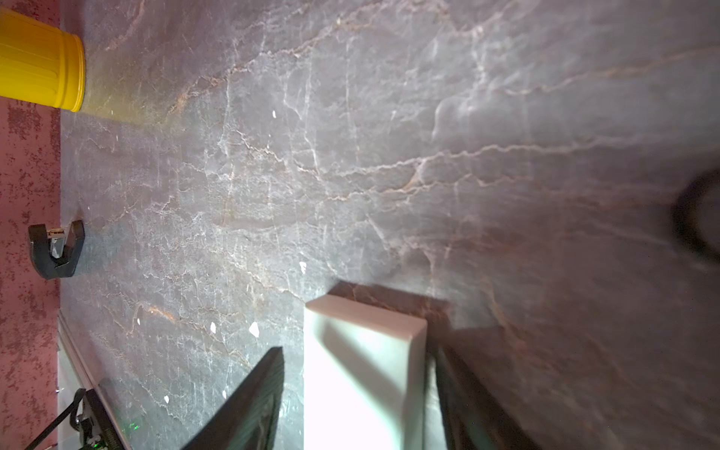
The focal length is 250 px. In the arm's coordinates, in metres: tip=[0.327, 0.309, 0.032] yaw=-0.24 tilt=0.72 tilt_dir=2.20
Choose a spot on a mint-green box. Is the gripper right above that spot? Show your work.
Mint-green box: at (359, 393)
Where the gripper would land: (357, 363)
Gap right in the picture ≈ 0.000 m
Gap up in the picture ≈ -0.010 m
Picture right, in the arm's axes = (cos(yaw), sin(yaw)) = (cos(-0.24), sin(-0.24)) = (0.971, -0.238)
Picture up, in the arm's axes = (-sin(yaw), cos(yaw)) = (0.238, 0.971)
Move = gap right × picture right + gap up × picture up = 0.000 × (0.971, -0.238) + (-0.010) × (0.238, 0.971) = (-0.002, -0.010) m
Goal = tip + move = (0.327, 0.309) + (-0.002, -0.010) = (0.325, 0.299) m
Distance to move = √((-0.002)² + (-0.010)²) = 0.010 m
Lined up (within 0.02 m)? 0.010 < 0.02, so yes
